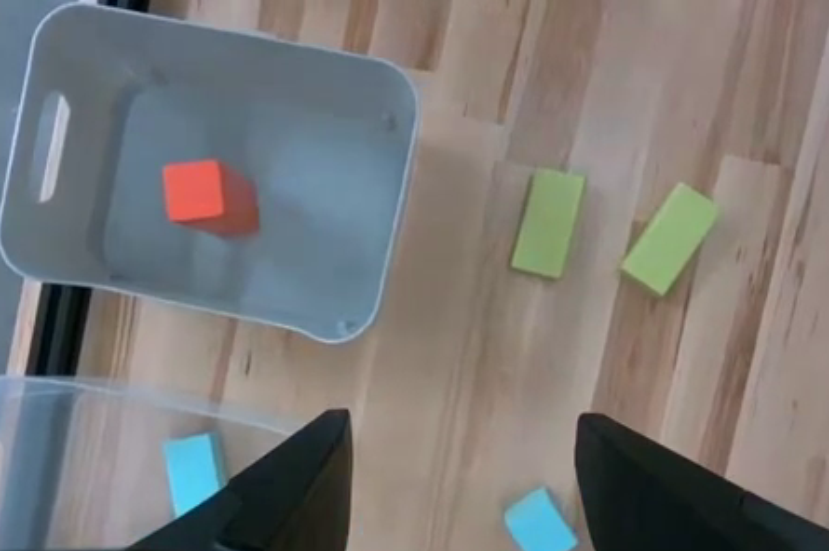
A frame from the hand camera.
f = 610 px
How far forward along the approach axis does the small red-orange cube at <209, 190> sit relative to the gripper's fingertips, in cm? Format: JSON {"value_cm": 21.6}
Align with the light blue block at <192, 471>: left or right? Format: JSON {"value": "left"}
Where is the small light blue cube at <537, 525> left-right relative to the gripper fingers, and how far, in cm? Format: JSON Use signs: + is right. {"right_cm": 5.1}
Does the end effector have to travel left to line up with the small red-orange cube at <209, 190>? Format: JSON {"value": true}
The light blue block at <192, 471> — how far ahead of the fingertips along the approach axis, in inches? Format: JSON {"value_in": 8.1}
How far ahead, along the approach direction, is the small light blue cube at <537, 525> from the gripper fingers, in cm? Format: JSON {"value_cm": 18.3}
